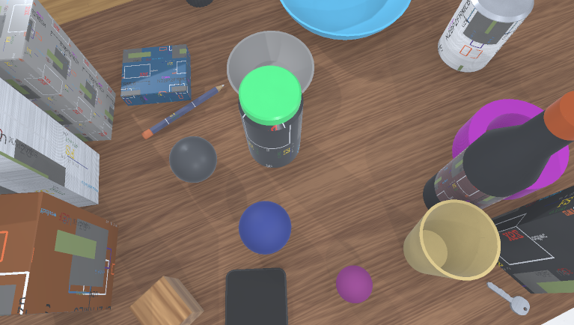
Depth to the box located at [24, 147], please.
a. 6 cm
b. 19 cm
c. 34 cm
d. 10 cm
c.
Camera distance of the jar located at [272, 114]?
a. 23 cm
b. 36 cm
c. 56 cm
d. 89 cm
b.
Distance from camera: which is greater, point [156, 37] or point [471, 32]?
a. point [471, 32]
b. point [156, 37]
b.
Tell me the distance between the camera and the cup located at [453, 242].
a. 43 cm
b. 73 cm
c. 26 cm
a.
How distant is the cup located at [453, 242] from the jar located at [272, 114]?
a. 26 cm
b. 54 cm
c. 245 cm
d. 115 cm
a.
Distance between the box located at [24, 147] and point [36, 34] please
a. 5 cm
b. 11 cm
b.
Point [518, 307] is how far from the camera?
a. 43 cm
b. 24 cm
a.
